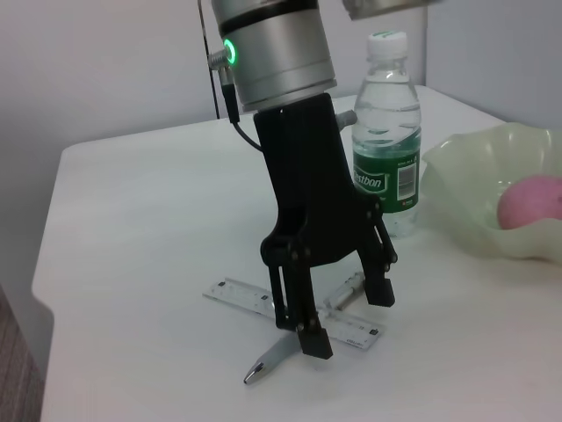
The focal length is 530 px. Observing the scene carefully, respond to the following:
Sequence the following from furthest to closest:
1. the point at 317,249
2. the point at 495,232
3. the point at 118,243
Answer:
the point at 118,243
the point at 495,232
the point at 317,249

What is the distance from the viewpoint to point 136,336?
1.314 ft

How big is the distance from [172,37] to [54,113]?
8.09 inches

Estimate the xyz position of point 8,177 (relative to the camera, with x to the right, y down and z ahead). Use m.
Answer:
(-0.415, -0.053, 0.800)

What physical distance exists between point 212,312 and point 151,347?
2.11 inches

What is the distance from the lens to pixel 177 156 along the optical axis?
0.72m

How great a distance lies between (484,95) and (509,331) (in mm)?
482

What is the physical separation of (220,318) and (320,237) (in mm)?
143

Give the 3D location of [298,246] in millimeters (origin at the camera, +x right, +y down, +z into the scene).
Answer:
(6, 19, 299)

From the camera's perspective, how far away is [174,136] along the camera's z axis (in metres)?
0.79

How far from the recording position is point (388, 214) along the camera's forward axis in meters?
0.48

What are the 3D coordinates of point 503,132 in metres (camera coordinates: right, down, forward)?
(0.221, -0.082, 0.548)

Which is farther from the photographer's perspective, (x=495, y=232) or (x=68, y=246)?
(x=68, y=246)

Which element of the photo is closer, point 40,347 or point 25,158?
point 25,158

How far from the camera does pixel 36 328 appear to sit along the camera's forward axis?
0.93 metres

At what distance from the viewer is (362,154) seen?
1.511ft

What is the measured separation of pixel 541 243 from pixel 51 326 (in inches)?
15.27

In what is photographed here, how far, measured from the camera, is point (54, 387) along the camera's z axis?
36.2 cm

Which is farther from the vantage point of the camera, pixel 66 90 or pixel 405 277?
pixel 66 90

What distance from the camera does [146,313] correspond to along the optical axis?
16.67 inches

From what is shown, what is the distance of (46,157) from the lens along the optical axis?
805 mm

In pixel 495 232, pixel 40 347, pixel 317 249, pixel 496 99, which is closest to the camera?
pixel 317 249

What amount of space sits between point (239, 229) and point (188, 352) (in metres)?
0.17
